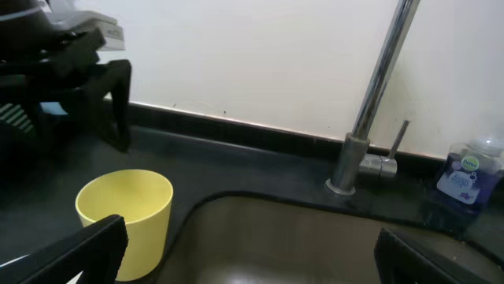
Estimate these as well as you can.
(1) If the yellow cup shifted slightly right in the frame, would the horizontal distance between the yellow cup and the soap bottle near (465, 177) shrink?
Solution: yes
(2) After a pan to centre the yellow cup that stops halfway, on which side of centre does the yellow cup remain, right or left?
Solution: left
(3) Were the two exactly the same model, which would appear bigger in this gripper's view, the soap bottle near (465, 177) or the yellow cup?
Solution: the yellow cup
